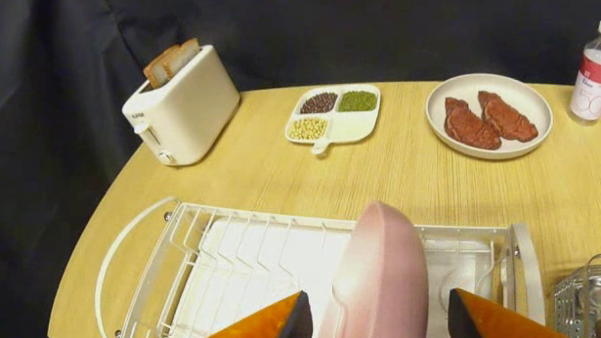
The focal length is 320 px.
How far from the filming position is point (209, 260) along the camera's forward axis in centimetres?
39.3

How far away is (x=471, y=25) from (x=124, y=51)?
0.887 metres

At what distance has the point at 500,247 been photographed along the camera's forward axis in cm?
28.1

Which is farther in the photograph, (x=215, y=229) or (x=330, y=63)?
(x=330, y=63)

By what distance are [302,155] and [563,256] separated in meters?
0.397

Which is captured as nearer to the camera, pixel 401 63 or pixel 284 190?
pixel 284 190

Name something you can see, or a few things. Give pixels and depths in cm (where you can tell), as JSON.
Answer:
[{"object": "rack", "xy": [211, 272], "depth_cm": 37.8}, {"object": "toaster", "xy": [182, 104], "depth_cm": 47.9}, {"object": "plate", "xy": [371, 324]}]

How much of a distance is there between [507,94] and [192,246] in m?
0.574

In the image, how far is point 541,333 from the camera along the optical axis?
74 mm

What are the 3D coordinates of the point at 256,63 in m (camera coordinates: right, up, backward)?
(-0.120, 0.298, -0.754)

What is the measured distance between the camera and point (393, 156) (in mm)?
442

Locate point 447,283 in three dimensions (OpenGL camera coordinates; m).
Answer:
(0.141, -0.135, -0.278)

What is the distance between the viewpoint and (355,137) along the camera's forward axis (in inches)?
18.93

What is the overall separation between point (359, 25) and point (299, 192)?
0.403m

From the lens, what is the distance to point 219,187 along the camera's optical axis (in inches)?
19.57

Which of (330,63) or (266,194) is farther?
(330,63)

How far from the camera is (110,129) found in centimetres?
83.6

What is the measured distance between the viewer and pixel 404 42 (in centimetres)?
56.8
